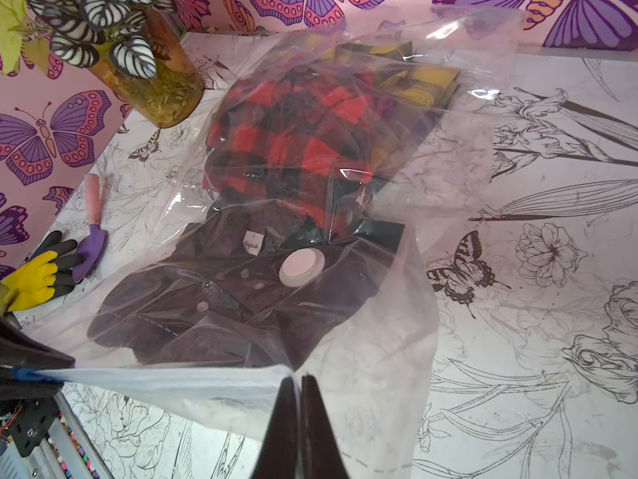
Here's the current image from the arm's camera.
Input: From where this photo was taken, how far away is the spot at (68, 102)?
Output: Approximately 23.1 in.
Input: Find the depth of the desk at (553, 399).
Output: Approximately 10.4 in.
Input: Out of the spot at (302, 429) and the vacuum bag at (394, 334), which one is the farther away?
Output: The vacuum bag at (394, 334).
